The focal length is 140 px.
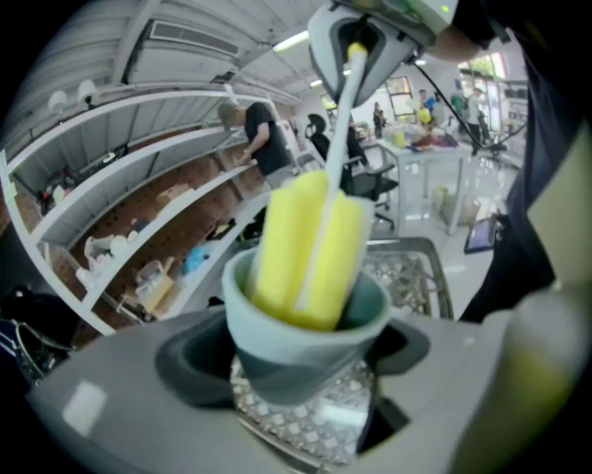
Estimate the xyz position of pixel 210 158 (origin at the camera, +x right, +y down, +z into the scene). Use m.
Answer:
(-1.102, -1.004, 1.475)

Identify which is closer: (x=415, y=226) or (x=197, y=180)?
(x=415, y=226)

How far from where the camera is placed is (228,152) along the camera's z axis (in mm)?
1697

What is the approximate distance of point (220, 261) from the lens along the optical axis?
1515 millimetres

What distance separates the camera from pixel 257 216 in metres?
1.699

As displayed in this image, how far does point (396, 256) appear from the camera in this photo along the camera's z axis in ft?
1.121

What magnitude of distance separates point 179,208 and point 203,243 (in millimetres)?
543

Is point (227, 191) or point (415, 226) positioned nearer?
point (415, 226)

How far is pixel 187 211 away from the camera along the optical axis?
1.229 meters

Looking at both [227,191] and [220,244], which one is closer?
[220,244]

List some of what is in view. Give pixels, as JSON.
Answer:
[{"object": "cup", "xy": [285, 328]}]

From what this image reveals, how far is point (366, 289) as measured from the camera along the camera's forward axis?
91 millimetres

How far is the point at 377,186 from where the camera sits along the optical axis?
96.0cm

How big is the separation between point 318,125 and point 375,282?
1.125 m

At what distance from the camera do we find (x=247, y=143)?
2.020m

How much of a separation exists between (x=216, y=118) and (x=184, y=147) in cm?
111.9

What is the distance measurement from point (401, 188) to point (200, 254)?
4.864 feet

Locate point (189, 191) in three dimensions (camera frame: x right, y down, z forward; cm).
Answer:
(-73.1, -31.3, 78.4)
